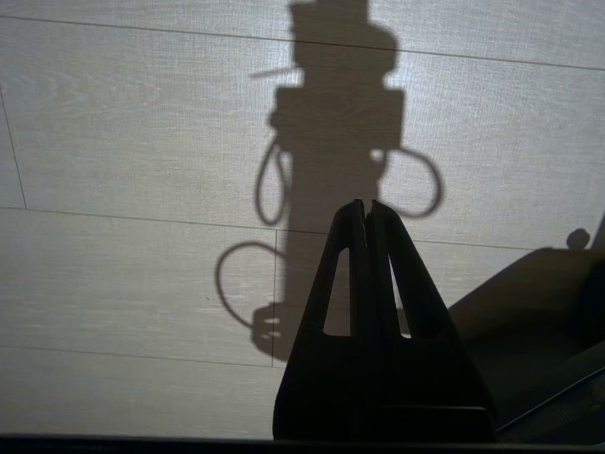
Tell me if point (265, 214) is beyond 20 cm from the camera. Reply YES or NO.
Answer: YES
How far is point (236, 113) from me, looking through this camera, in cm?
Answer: 42.5 cm
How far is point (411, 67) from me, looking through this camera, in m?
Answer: 0.395 m
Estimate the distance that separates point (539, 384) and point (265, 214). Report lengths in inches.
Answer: 12.1 in
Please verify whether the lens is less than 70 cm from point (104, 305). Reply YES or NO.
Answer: YES
